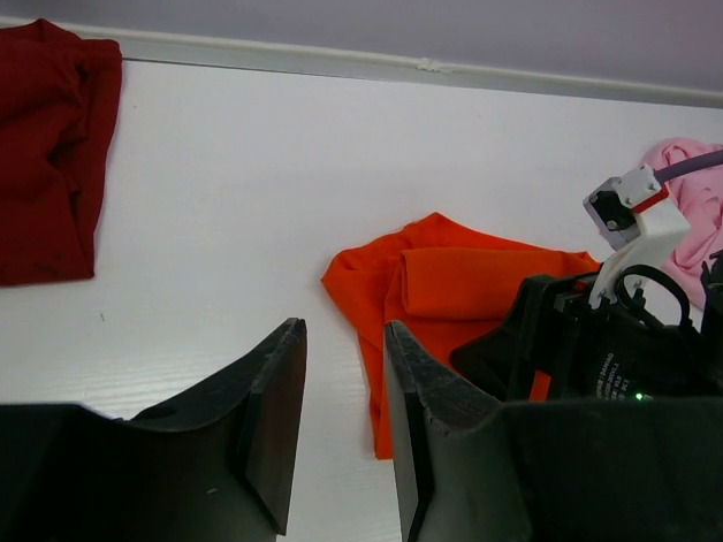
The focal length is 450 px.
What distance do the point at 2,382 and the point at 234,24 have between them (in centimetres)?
35.4

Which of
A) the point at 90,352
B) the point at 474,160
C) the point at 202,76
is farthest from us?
the point at 474,160

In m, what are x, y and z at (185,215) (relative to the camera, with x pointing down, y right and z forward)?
(-0.047, -0.151, 0.388)

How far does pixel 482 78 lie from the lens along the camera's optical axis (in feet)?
1.658

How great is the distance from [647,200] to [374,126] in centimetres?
28.2

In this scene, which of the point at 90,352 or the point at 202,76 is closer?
the point at 90,352

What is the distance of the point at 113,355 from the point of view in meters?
0.343

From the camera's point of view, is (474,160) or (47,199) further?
(474,160)

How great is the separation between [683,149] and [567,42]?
0.200 m

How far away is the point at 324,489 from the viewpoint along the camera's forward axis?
0.350 m

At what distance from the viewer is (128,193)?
15.01 inches

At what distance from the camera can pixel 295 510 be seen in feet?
1.118

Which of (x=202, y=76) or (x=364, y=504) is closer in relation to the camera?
(x=364, y=504)

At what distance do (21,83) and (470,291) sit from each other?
1.270 ft

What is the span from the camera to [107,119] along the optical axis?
0.389 m

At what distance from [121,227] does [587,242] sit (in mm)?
455

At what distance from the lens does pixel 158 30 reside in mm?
417

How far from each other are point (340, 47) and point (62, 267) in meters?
0.326

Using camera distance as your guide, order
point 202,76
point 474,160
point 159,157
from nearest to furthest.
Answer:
1. point 159,157
2. point 202,76
3. point 474,160

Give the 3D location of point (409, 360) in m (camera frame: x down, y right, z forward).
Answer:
(0.021, 0.011, 0.103)

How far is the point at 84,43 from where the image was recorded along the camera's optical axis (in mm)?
386

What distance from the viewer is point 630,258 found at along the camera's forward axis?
0.249 metres

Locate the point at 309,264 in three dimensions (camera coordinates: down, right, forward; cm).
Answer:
(-0.6, -4.6, 40.1)
